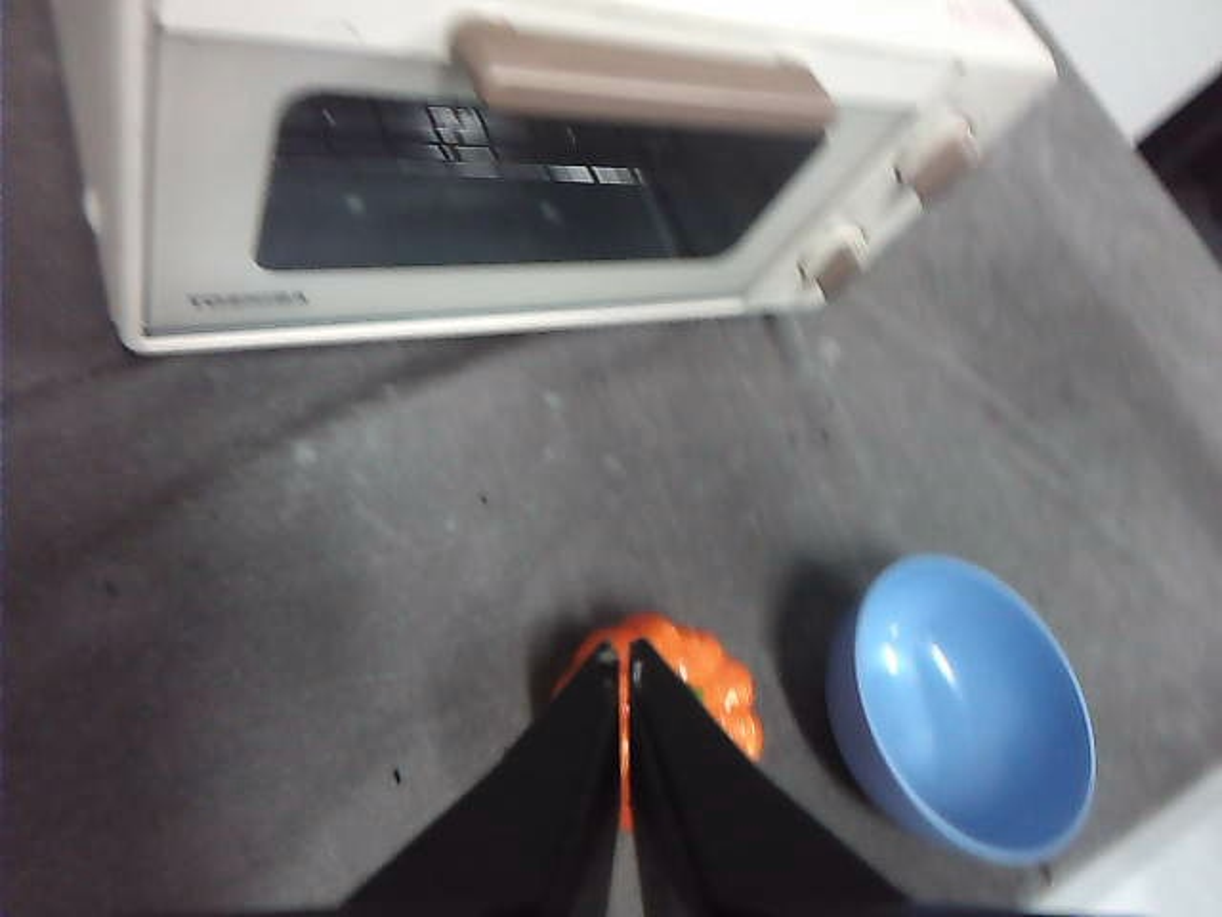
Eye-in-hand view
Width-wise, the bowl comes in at 0.138 m.
